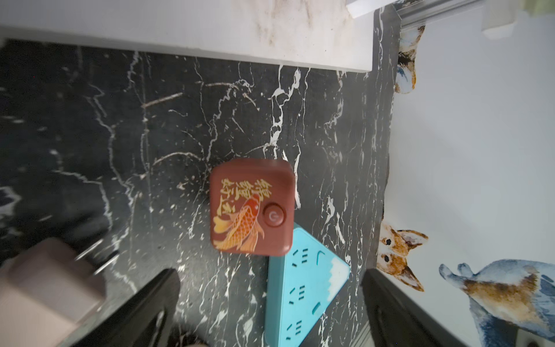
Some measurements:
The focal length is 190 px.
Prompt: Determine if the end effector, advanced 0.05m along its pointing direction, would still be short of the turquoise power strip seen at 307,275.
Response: Yes

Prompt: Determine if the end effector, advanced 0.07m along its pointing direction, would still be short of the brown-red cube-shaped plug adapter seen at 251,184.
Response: No

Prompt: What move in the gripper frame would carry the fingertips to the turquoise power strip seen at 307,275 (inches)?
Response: Right 1.5in, then down 4.0in, then forward 3.0in

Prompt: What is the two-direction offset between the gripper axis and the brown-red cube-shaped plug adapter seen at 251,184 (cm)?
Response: Left 1.2cm, then up 2.8cm

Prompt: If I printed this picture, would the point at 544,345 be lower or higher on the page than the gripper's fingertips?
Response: Lower

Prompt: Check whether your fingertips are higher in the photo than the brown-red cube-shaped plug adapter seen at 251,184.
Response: No

